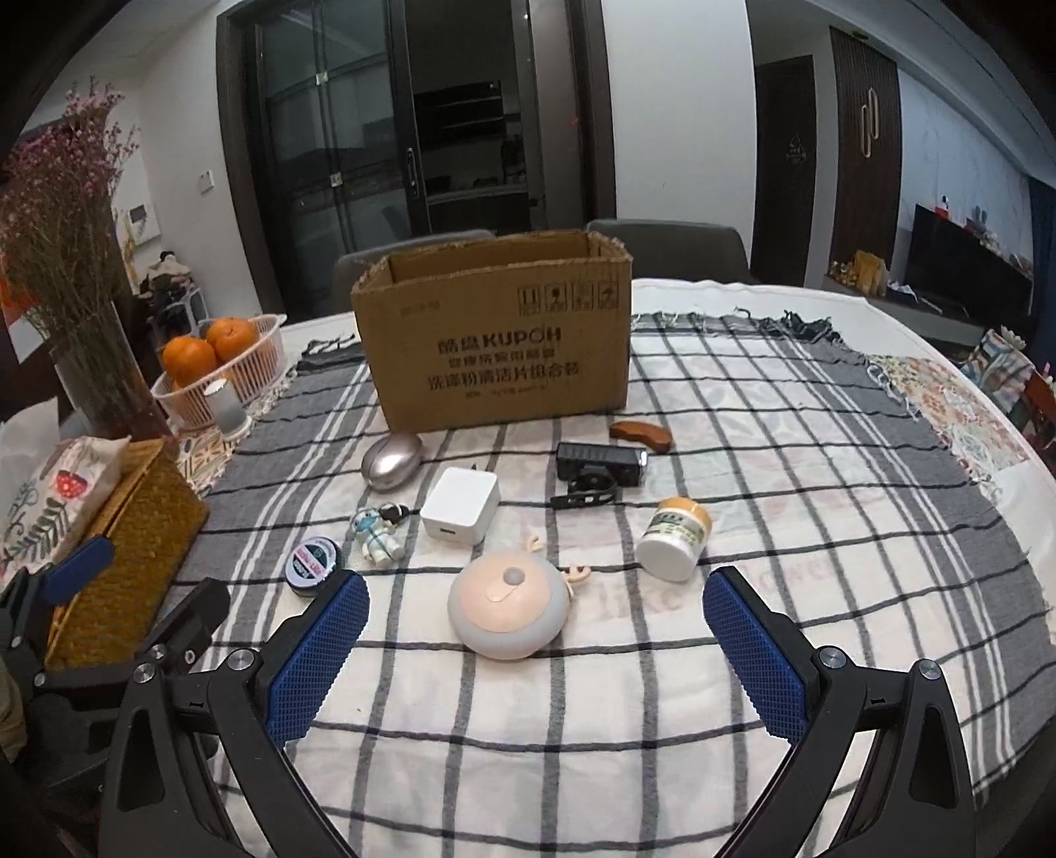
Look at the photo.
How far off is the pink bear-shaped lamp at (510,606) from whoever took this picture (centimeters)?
20.9 cm.

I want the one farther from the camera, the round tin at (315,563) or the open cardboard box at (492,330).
The open cardboard box.

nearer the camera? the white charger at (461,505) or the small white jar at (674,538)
The small white jar.

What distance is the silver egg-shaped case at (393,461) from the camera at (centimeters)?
32.2 cm.

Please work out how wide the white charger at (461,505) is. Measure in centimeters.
5.1 cm.

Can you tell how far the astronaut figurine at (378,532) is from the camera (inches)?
10.7 in.

